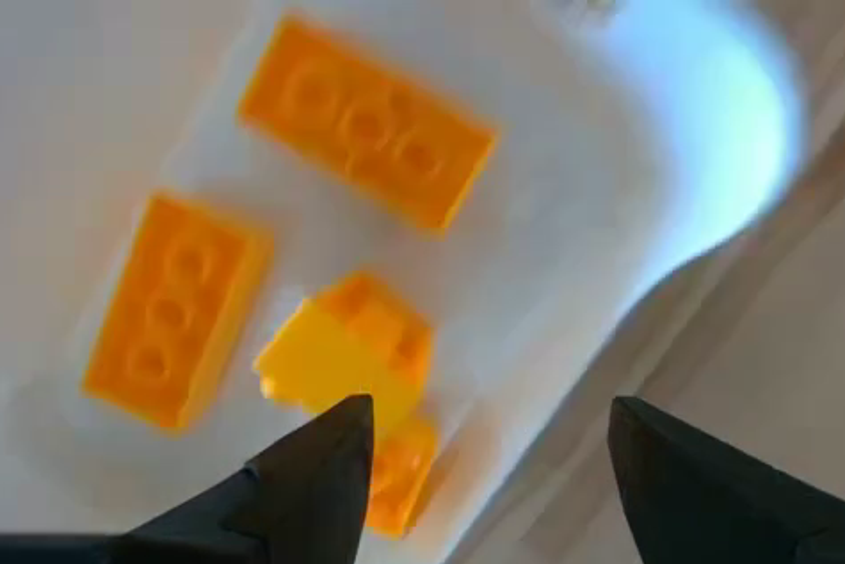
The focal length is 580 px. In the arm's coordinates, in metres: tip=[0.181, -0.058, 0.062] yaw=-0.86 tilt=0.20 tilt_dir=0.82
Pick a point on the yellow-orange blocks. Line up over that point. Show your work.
Yellow-orange blocks: pixel (365, 121)
Going straight down, the gripper lands at: (486, 345)
Error right in the image ≈ -0.035 m
Error up in the image ≈ 0.067 m
Image right, in the arm's axes = (cos(yaw), sin(yaw)) = (cos(-0.86), sin(-0.86)) = (0.652, -0.758)
Image up, in the arm's axes = (-sin(yaw), cos(yaw)) = (0.758, 0.652)
Move = error right × image right + error up × image up = -0.035 × (0.652, -0.758) + 0.067 × (0.758, 0.652) = (0.028, 0.070) m
Target = tip + move = (0.181, -0.058) + (0.028, 0.070) = (0.209, 0.012) m
Distance to move = √(0.028² + 0.070²) = 0.075 m
Lined up before moving (within 0.02 m)? 0.075 ≥ 0.02, so no
